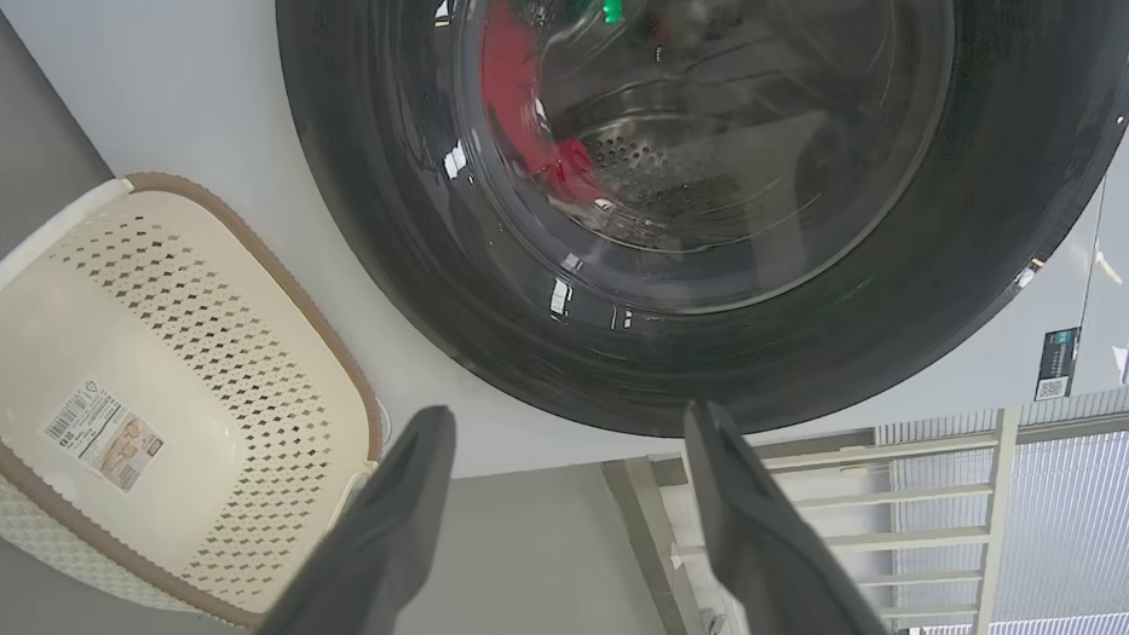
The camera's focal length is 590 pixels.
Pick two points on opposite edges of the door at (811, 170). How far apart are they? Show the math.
Real span ~ 46.2 cm
Opposite edges: (312, 170), (1105, 170)
Span in the image = 1105 - 312 = 793 px
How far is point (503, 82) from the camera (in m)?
0.411
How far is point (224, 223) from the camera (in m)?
0.407
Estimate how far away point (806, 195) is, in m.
0.400
